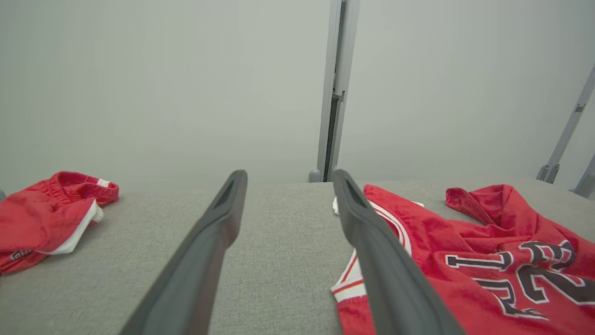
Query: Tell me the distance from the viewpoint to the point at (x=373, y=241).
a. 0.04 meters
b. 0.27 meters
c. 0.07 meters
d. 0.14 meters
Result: c.
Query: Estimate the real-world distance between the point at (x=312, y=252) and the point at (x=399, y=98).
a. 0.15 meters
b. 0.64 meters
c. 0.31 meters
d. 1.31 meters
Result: b.
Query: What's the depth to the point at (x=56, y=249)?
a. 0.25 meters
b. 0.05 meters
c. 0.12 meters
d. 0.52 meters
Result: a.
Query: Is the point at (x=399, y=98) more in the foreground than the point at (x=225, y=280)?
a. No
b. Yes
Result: a.
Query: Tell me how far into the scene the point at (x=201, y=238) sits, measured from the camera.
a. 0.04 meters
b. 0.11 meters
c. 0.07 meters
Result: c.
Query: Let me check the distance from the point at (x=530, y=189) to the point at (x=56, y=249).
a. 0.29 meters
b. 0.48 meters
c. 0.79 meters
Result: c.
